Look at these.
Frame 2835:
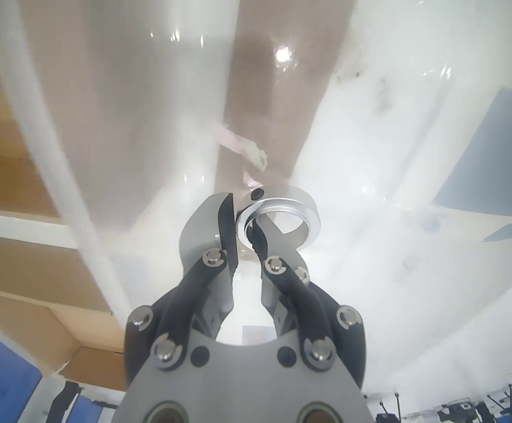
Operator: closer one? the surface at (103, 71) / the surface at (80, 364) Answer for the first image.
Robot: surface at (103, 71)
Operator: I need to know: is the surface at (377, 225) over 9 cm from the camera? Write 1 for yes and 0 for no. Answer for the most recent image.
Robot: 1
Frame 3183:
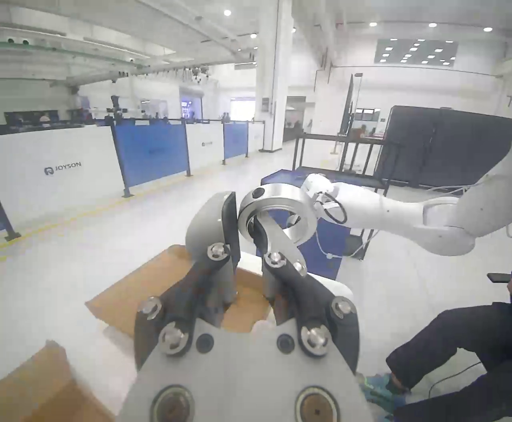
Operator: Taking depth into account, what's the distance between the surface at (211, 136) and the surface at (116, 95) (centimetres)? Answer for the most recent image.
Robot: 310.5
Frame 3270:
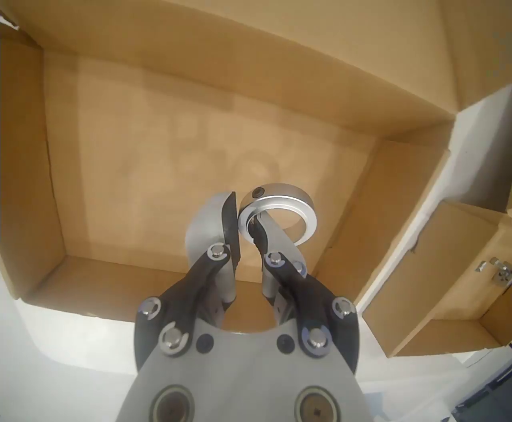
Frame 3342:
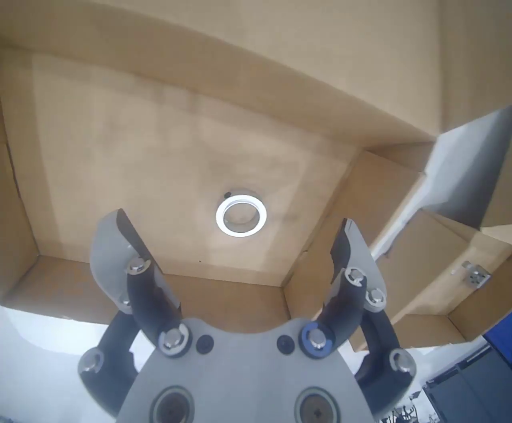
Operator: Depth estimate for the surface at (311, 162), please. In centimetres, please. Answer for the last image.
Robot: 18.3
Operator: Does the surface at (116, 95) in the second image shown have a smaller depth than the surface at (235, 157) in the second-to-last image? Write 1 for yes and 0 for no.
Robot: 0
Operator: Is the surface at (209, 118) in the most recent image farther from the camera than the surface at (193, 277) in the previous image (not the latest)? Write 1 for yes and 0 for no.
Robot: 1
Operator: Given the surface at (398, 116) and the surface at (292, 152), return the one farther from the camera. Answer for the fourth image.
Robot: surface at (292, 152)
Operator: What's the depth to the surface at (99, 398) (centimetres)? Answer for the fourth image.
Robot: 5.6
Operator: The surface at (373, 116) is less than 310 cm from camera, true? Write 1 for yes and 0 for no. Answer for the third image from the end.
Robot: 0
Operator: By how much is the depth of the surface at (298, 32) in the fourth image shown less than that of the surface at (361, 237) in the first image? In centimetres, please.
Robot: 12.2
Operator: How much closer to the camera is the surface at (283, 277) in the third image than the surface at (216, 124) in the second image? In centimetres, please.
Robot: 448.8
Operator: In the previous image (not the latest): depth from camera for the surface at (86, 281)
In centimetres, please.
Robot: 19.4
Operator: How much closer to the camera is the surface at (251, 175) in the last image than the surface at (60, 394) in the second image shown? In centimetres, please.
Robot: 11.7
